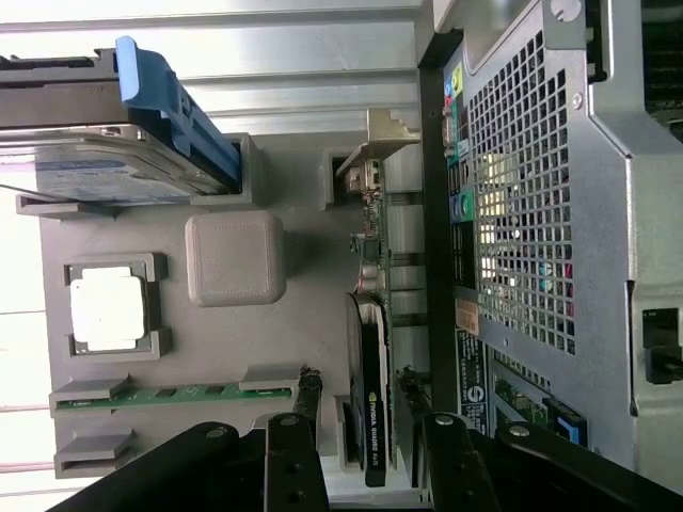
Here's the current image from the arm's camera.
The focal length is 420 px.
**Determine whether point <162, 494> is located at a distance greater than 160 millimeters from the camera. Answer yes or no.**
No

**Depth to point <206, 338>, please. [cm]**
26.6 centimeters

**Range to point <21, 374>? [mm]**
269 millimeters

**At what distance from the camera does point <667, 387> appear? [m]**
0.109 meters

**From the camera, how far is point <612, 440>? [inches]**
4.6 inches

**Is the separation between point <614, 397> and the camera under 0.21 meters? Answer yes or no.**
Yes

